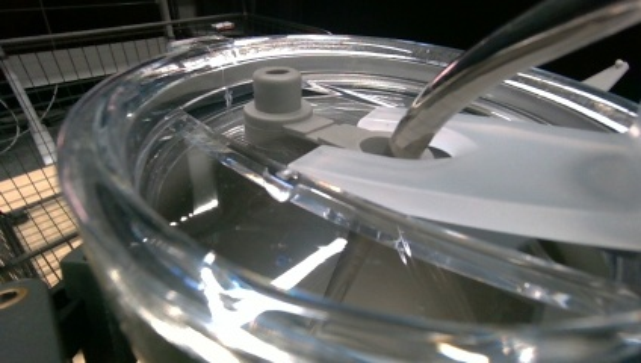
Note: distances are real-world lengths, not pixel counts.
How far would I have to move to get from point (59, 206) to point (21, 229) in a straight line?
Around 4 cm.

please estimate depth for point (59, 206)
Maybe 37 cm.

Depth estimate for point (21, 229), please.
Roughly 34 cm.

